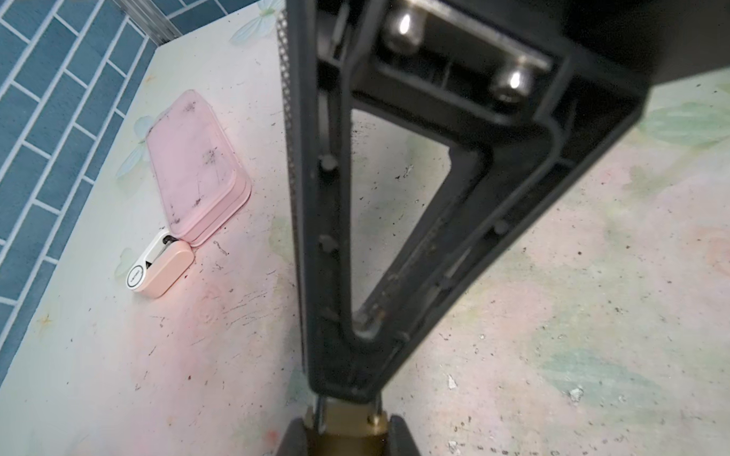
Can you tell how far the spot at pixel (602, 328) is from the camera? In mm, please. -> 202 millimetres.
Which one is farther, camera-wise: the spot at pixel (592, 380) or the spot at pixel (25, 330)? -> The spot at pixel (25, 330).
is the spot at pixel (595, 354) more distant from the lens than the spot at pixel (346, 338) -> Yes.
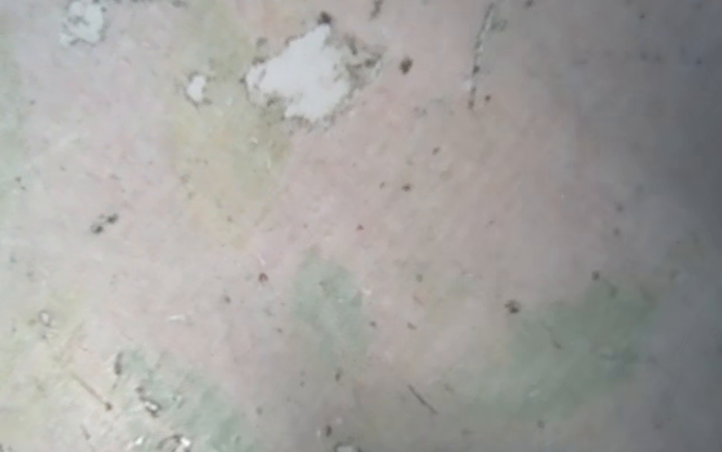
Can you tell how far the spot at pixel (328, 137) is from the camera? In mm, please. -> 100 millimetres.
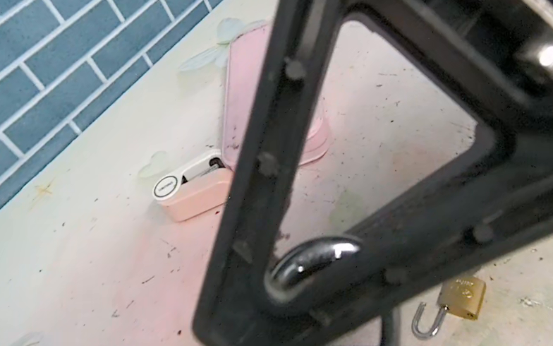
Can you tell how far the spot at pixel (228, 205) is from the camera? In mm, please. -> 79 millimetres.
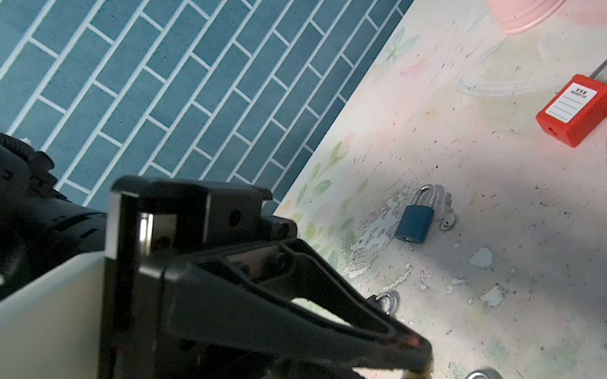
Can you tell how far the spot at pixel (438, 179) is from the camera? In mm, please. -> 361 millimetres.
